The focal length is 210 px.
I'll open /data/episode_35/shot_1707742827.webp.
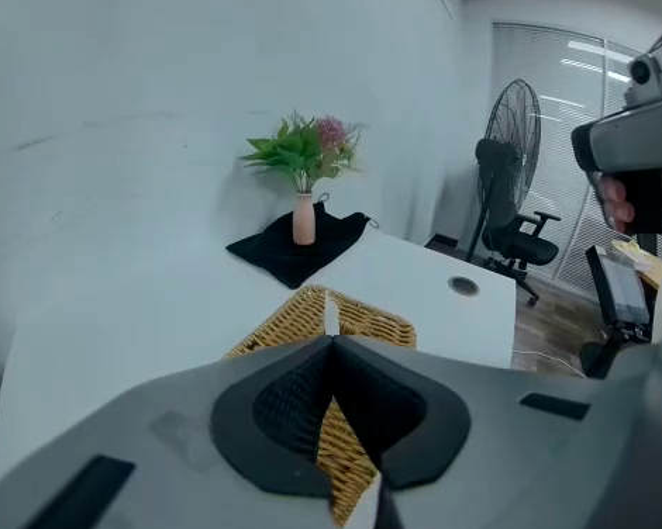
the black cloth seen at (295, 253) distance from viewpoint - 458 millimeters
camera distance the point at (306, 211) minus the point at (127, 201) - 199 millimeters
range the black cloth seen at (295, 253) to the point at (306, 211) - 107 millimeters
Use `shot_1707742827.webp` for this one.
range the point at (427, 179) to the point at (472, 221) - 1008 millimeters
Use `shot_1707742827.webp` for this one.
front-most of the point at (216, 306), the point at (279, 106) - The point at (216, 306)
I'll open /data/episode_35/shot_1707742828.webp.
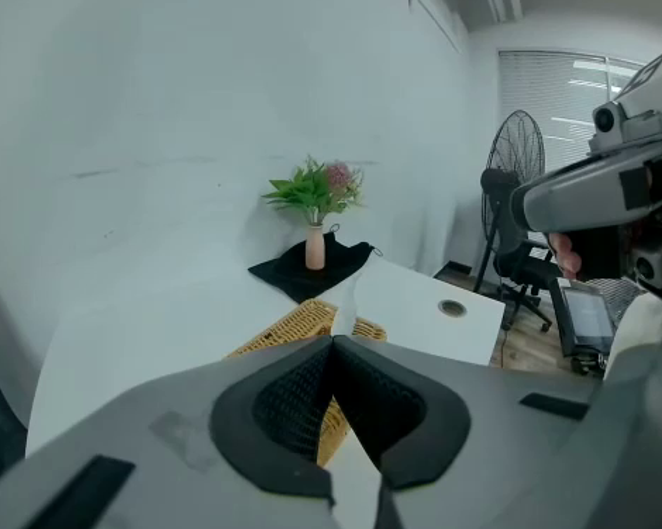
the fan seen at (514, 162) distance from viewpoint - 802 millimeters
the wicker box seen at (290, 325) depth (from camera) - 269 millimeters
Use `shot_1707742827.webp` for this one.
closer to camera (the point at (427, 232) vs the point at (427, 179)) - The point at (427, 179)
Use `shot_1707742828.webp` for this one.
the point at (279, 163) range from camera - 541 millimeters
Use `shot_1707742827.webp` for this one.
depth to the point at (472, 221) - 2021 millimeters
